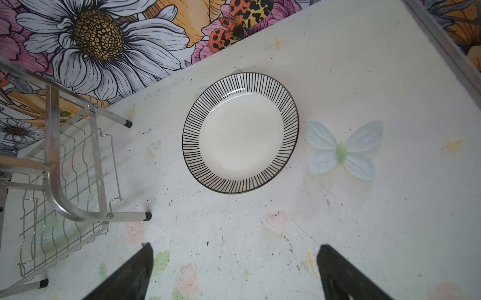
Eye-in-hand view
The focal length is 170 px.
Is the miss distance between the gripper's straight path and the patterned plate near (241, 132) at most 3.2 centimeters? Answer yes or no. Answer: yes
To place the rack near (66, 215) at the patterned plate near (241, 132), which direction across the image would it travel, left or right? Answer: right
When the rack near (66, 215) is moved to the patterned plate near (241, 132), is the motion up or down in the image? Answer: up
